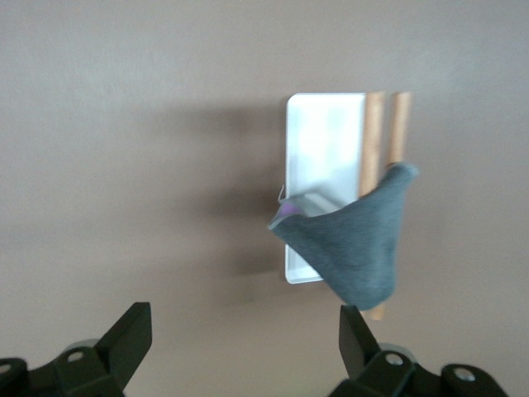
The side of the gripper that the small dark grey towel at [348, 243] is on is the right.
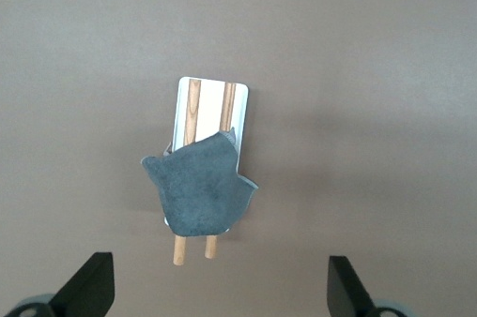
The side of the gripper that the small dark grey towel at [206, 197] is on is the left.
